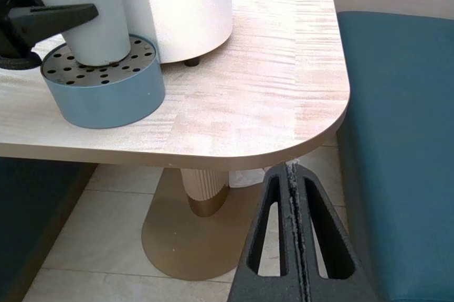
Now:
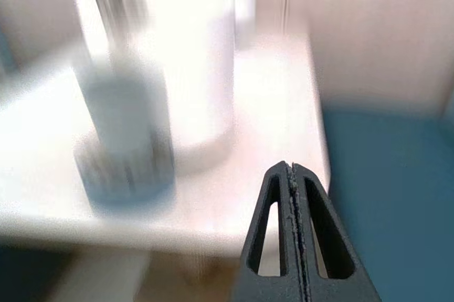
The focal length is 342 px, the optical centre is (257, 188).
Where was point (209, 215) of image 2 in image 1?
[208, 130]
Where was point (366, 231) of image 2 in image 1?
[384, 156]
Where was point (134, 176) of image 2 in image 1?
[113, 84]
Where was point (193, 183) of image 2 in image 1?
[188, 95]
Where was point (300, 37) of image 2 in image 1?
out of view
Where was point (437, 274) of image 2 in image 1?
out of view
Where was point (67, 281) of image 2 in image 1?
[74, 219]
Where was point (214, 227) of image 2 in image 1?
[214, 143]
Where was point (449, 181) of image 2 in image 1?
out of view
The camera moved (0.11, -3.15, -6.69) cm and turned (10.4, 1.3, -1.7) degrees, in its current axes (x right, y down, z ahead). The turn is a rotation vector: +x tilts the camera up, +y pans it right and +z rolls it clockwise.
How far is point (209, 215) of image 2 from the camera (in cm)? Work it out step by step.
Match in image 1: (208, 130)
Lens distortion: small
Without the rotation = (208, 130) rotated by (-10.4, -1.3, 1.7) degrees = (202, 191)
Shift in y = 191 − 215 = -24 px
Pixels from centre = 191 − 188 = 3 px
Depth = (focal length × move down − pixels from centre × move ahead) ÷ shift = (342 × (-3.15) − 3 × (-6.69)) ÷ (-24) = (-1077.3 − (-20.07)) ÷ (-24) = -1057.23 ÷ (-24) = 44.1 cm
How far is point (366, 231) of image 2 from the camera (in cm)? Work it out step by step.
Match in image 1: (384, 156)
Lens distortion: small
Without the rotation = (384, 156) rotated by (-10.4, -1.3, 1.7) degrees = (375, 222)
Shift in x = 375 − 366 = 9 px, too small to triangulate
Depth ≈ 86.2 cm
